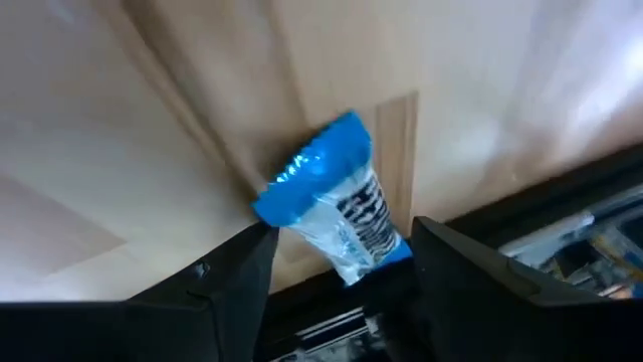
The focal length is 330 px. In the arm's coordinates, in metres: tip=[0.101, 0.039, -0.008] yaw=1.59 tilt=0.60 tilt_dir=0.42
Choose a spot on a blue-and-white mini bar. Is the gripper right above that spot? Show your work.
Blue-and-white mini bar: at (332, 205)
Where the gripper would land: (352, 234)
Offset right in the image ≈ -0.008 m
Offset up in the image ≈ 0.022 m
Image right, in the arm's axes = (cos(yaw), sin(yaw)) = (cos(1.59), sin(1.59)) = (-0.019, 1.000)
Image up, in the arm's axes = (-sin(yaw), cos(yaw)) = (-1.000, -0.019)
Move = offset right × image right + offset up × image up = -0.008 × (-0.019, 1.000) + 0.022 × (-1.000, -0.019) = (-0.022, -0.008) m
Goal = tip + move = (0.101, 0.039) + (-0.022, -0.008) = (0.079, 0.031) m
Distance to move = √((-0.022)² + (-0.008)²) = 0.023 m
Lined up (within 0.02 m)? 0.023 ≥ 0.02, so no
